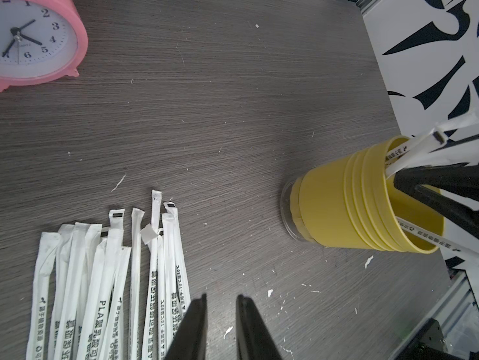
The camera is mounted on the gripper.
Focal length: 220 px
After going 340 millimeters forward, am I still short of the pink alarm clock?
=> no
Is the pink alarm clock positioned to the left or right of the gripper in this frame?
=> left
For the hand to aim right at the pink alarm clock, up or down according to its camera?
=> up
